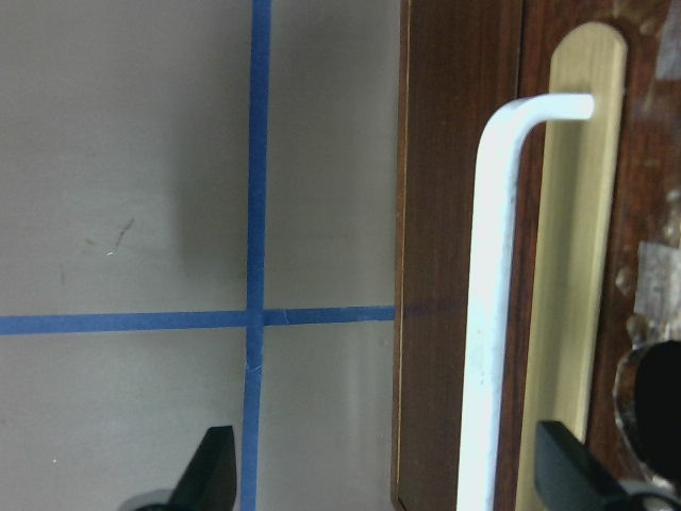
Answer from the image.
Prompt: In terms of distance from the camera, does the spot at x=37, y=202 exceed the spot at x=392, y=401?
Response: no

Prompt: Looking at this photo, what's the depth of the spot at x=549, y=217? Tell me briefly.
Response: The scene depth at the spot at x=549, y=217 is 166 mm.

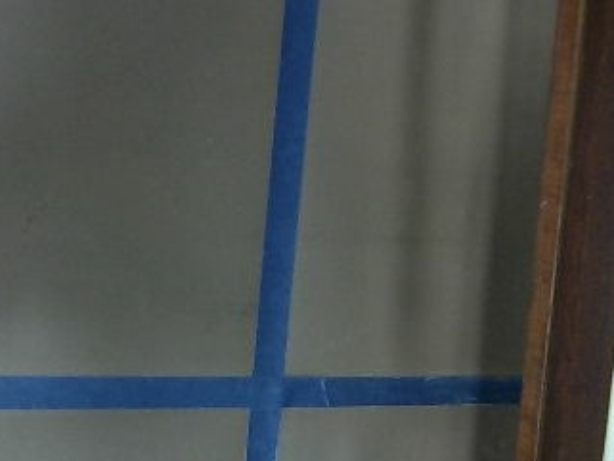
Prompt: Looking at this photo, what's the depth of the spot at x=538, y=328? Tell me briefly.
Response: The scene depth at the spot at x=538, y=328 is 290 mm.

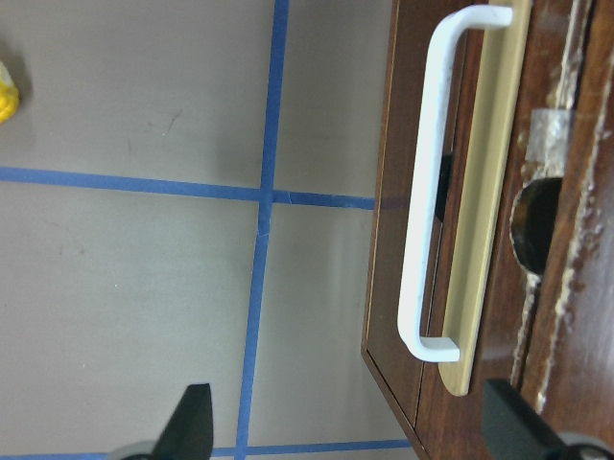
Prompt: Looking at this photo, what's the depth of the spot at x=343, y=416? Tell me briefly.
Response: The scene depth at the spot at x=343, y=416 is 418 mm.

